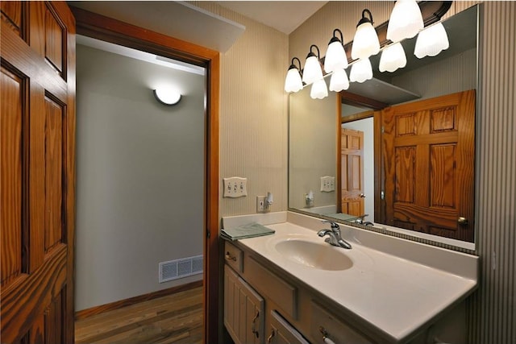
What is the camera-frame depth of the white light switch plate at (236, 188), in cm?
138.4
